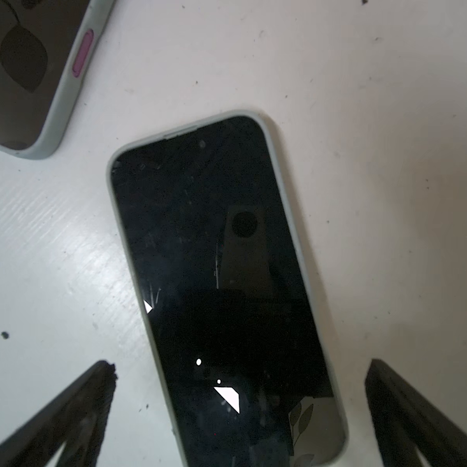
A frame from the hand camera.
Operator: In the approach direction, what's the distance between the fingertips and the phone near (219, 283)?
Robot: Roughly 0.031 metres
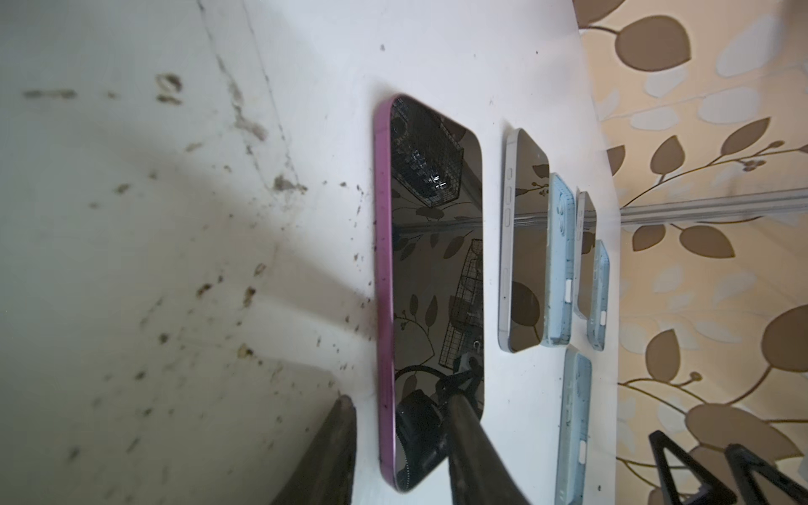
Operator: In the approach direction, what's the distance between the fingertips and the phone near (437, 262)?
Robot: Roughly 0.049 metres
